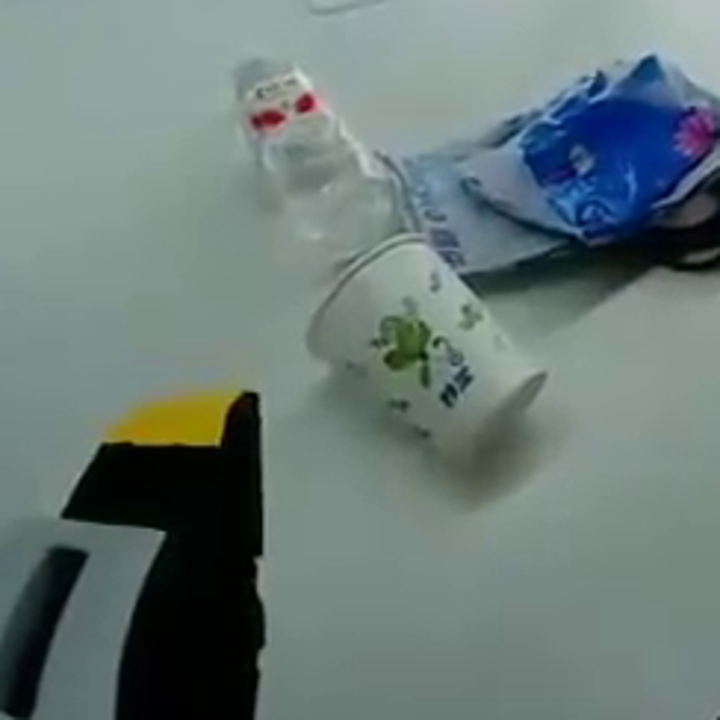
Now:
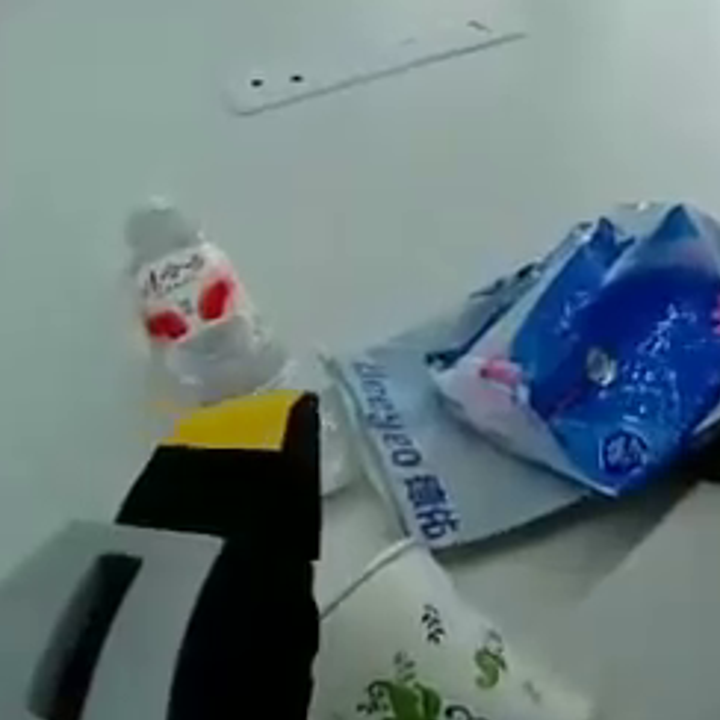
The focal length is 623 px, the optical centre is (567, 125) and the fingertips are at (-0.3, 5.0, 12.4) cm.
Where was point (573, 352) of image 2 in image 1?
[561, 143]
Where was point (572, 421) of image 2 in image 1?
[558, 190]
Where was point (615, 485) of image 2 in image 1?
[584, 232]
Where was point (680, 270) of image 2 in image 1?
[650, 101]
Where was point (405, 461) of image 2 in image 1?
[434, 218]
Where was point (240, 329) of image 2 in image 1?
[325, 126]
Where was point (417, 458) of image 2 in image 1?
[442, 217]
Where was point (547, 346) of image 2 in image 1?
[542, 137]
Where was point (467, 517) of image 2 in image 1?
[473, 258]
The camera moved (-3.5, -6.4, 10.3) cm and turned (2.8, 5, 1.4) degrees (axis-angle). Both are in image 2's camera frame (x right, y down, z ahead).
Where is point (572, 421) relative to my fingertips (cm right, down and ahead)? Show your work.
Match in image 1: (558, 190)
Lens distortion: too large to triangulate
Depth ≈ 22.2 cm
Right of the camera ≈ 0.2 cm
Down from the camera ≈ 11.5 cm
From the fingertips = (right, down, depth) − fingertips = (0.2, 11.5, 22.2) − (-0.3, 5.0, 12.4) = (0.5, 6.5, 9.8) cm
Between the fingers? no
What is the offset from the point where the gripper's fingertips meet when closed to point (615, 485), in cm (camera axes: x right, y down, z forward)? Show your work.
Match in image 1: (584, 232)
Lens distortion: too large to triangulate
Depth ≈ 19.9 cm
Right of the camera ≈ 1.7 cm
Down from the camera ≈ 13.1 cm
From the fingertips = (right, down, depth) − fingertips = (1.7, 13.1, 19.9) − (-0.3, 5.0, 12.4) = (2.0, 8.1, 7.5) cm
Between the fingers? no
